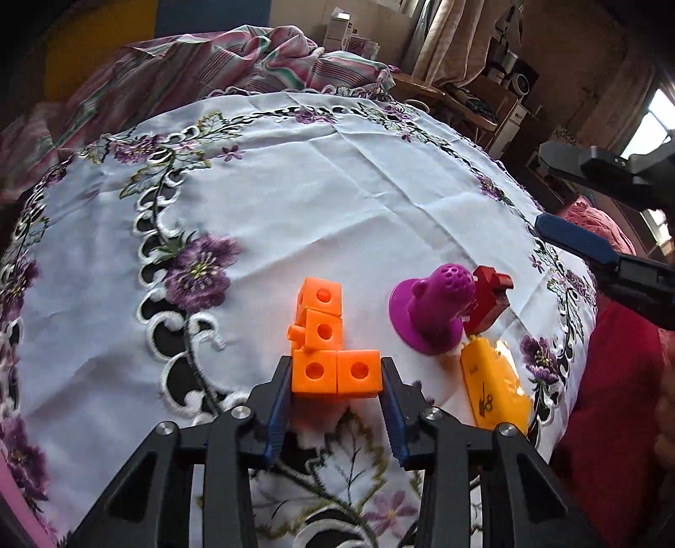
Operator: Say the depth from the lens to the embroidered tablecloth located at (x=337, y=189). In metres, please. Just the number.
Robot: 0.221
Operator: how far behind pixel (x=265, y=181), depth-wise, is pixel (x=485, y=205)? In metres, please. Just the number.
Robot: 0.082
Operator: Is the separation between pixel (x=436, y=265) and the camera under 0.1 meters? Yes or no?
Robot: no
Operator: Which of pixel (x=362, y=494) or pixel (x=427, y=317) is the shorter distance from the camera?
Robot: pixel (x=362, y=494)
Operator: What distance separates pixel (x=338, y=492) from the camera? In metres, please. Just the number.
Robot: 0.098
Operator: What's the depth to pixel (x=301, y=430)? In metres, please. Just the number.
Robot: 0.113
